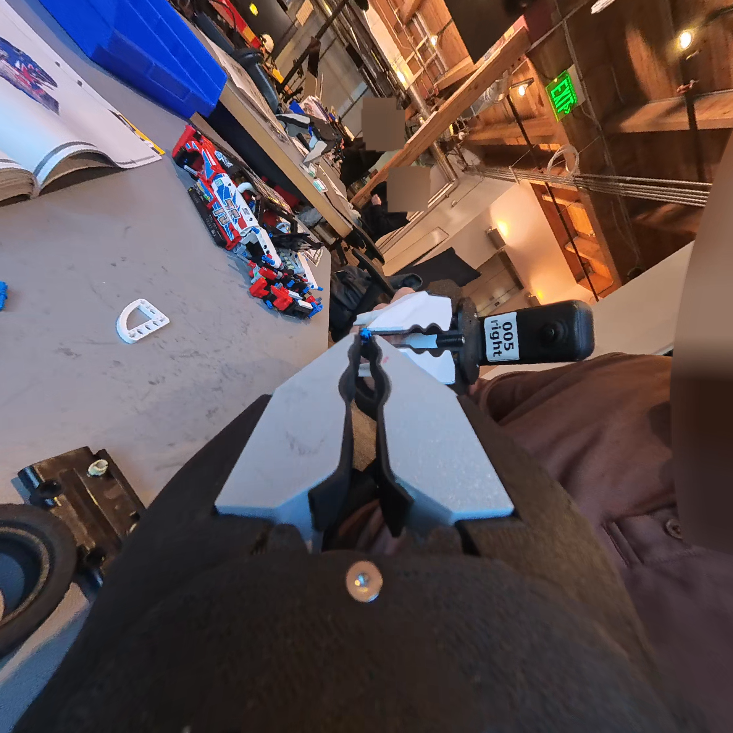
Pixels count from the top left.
1. How far does pixel (368, 543) lie from the point of view of this shot in centimetres? Digits only.
28.6
2. Is the green exit sign at (563, 96) more distant from the camera than 580 cm?
No
3. What's the distance from my viewpoint to pixel (78, 155) in centimetres? Digits only.
23.5
4. distance from pixel (78, 155) to the green exit sign at (563, 96) in centimetres? Digits only.
470.1
5. Camera distance of pixel (178, 424) in centimetres? Digits only.
18.7
